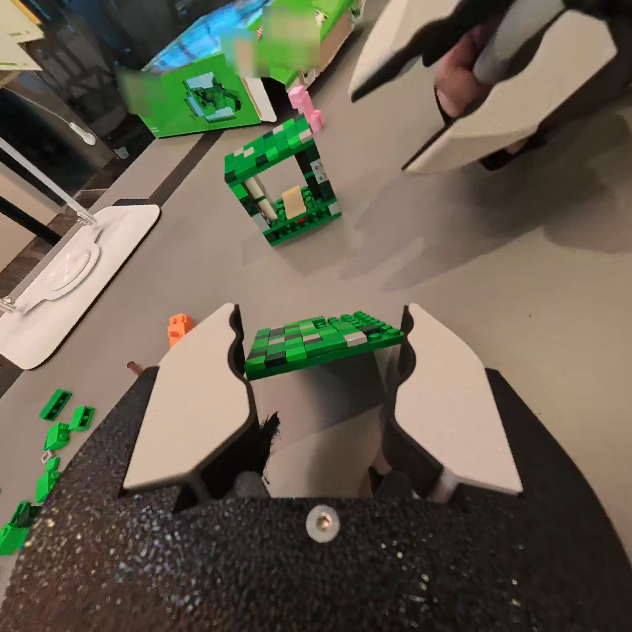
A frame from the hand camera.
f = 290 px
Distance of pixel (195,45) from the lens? Looks like 39.5 cm.
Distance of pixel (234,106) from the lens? Looks like 37.4 cm.
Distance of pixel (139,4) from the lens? Looks like 288.2 cm.
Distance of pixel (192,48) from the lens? Looks like 38.8 cm.
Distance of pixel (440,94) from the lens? Looks like 19.9 cm.
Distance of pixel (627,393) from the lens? Looks like 11.2 cm.
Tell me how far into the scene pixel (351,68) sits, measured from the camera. I'd estimate 36.5 cm.
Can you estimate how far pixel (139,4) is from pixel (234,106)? About 403.5 cm apart.
